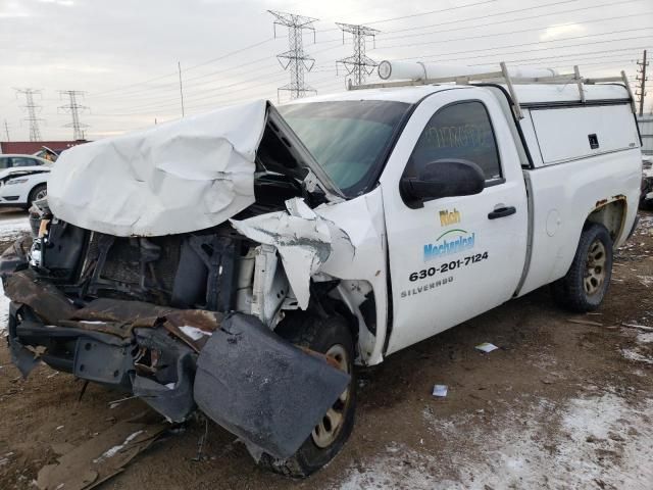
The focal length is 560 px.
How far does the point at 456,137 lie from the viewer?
3744 millimetres

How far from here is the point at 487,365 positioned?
4.28 meters

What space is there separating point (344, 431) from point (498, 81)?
304 cm

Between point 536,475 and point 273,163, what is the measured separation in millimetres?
2133

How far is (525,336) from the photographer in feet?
16.0

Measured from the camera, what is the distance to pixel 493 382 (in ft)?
13.1

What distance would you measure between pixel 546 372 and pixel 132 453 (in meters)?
2.93

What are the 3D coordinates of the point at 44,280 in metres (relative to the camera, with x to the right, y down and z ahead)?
(-1.64, 0.20, 3.26)

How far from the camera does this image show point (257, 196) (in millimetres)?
3123

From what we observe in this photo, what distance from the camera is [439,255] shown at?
3.37 m

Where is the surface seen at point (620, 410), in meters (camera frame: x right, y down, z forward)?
(1.88, 1.06, 3.57)

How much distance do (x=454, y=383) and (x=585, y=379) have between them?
965 millimetres

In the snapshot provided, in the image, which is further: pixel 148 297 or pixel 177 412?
pixel 148 297

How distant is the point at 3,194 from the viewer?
45.6 ft

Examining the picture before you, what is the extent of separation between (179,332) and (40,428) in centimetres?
162

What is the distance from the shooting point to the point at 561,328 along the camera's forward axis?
506 cm

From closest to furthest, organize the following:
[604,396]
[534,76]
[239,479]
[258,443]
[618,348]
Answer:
[258,443], [239,479], [604,396], [618,348], [534,76]

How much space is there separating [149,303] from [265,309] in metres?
0.72

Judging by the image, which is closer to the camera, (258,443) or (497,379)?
(258,443)

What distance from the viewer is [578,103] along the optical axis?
5016 mm

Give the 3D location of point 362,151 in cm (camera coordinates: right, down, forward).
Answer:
(22, -56, 337)

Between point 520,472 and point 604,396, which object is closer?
point 520,472

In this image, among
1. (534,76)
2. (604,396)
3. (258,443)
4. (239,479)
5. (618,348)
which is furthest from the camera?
(534,76)
